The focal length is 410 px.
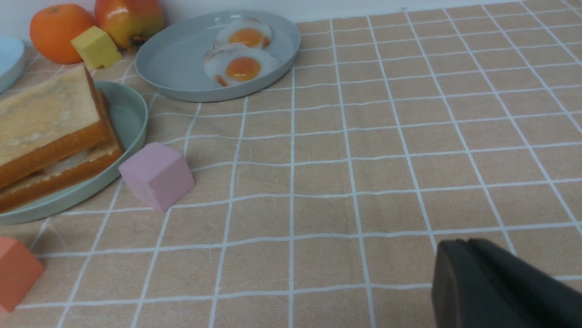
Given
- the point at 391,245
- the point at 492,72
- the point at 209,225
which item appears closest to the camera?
the point at 391,245

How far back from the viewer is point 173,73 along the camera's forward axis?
46.2 cm

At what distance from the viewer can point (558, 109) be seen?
0.36 m

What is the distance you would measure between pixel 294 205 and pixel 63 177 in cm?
19.2

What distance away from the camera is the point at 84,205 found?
0.33 meters

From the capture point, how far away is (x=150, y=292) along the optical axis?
0.27 m

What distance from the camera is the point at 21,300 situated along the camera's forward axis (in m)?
0.27

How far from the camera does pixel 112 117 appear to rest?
1.357 ft

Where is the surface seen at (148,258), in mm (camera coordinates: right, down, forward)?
(-105, 60, 287)

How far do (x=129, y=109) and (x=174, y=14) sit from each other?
18.9cm

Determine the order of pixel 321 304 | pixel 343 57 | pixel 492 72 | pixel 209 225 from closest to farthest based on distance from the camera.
pixel 321 304 < pixel 209 225 < pixel 492 72 < pixel 343 57

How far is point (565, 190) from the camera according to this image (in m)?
0.30

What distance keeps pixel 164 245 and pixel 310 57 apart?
276 millimetres

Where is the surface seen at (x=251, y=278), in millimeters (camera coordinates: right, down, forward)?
(-31, 69, 268)

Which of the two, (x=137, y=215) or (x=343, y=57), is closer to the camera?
(x=137, y=215)

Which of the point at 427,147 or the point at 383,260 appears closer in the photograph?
the point at 383,260

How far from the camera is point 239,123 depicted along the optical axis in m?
0.39

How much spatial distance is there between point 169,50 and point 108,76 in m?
0.08

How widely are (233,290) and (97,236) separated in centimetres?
11.9

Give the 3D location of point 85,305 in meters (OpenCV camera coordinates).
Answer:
(-0.137, 0.086, 0.265)

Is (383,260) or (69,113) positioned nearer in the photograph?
(383,260)

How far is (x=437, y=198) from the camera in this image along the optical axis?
0.30 meters

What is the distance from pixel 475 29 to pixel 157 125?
37.0 centimetres
